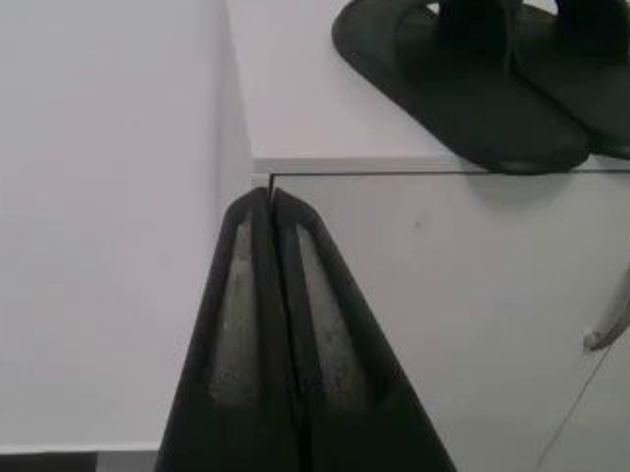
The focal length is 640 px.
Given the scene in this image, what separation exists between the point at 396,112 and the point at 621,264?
7.37 inches

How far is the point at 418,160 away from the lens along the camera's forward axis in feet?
1.195

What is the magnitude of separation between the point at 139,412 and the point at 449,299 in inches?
25.44

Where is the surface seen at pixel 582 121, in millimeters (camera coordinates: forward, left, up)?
(390, -151, 66)

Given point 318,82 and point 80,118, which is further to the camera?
point 80,118

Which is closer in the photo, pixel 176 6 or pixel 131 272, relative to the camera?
pixel 176 6

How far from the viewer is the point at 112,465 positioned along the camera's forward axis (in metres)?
0.985

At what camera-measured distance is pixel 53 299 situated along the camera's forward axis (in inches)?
30.11

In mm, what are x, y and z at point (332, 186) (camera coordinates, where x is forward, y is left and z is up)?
(359, -7, 28)

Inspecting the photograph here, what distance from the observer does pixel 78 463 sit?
0.967 meters

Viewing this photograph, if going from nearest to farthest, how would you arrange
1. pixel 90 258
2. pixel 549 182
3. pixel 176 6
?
pixel 549 182, pixel 176 6, pixel 90 258

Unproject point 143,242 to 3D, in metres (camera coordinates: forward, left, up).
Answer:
(0.735, 0.207, -0.008)

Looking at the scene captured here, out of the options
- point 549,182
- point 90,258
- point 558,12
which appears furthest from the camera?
point 90,258

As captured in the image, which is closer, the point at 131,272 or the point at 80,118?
the point at 80,118

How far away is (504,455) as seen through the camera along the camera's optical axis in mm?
594

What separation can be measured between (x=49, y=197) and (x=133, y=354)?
0.275m

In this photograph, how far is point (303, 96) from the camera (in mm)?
405

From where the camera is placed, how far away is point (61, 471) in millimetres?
973

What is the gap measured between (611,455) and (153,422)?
1.989 feet

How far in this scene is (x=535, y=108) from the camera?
0.396 meters

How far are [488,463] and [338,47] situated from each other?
392 mm

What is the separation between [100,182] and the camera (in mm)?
674

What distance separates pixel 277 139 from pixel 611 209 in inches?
8.42
